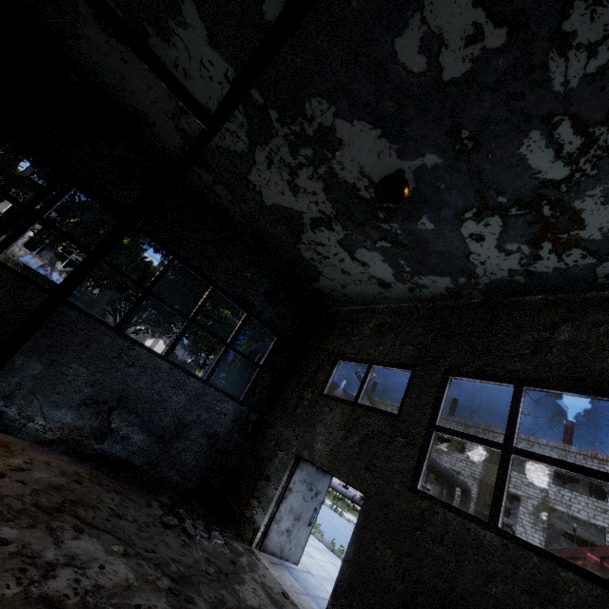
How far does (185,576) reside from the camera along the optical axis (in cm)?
464

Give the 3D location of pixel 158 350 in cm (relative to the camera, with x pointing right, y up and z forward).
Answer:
(-1366, -432, 2848)

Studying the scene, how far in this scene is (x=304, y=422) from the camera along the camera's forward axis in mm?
8312

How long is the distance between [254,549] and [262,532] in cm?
35

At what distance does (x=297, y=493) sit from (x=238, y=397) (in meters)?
3.49

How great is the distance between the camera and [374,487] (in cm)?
595

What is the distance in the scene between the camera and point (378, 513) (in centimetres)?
562

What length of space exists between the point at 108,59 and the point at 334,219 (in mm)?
5514

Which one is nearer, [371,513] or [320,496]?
[371,513]

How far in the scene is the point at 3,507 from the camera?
398cm

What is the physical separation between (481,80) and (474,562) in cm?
642

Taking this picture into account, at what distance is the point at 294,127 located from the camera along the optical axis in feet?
17.8

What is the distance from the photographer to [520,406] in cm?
515

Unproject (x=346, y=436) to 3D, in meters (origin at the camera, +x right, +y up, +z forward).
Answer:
(0.99, -3.08, 7.12)

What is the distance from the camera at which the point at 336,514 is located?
20281 millimetres

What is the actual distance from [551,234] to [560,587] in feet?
15.7

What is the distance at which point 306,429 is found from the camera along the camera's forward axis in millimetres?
8109

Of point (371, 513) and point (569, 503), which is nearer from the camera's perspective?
point (371, 513)

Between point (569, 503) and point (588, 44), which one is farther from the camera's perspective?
point (569, 503)

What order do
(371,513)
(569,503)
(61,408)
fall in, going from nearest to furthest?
(371,513) → (61,408) → (569,503)

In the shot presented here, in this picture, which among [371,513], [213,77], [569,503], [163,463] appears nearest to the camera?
[213,77]

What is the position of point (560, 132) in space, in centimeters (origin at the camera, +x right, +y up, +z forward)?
(315, 211, 374)

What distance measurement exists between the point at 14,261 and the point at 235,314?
19.6m
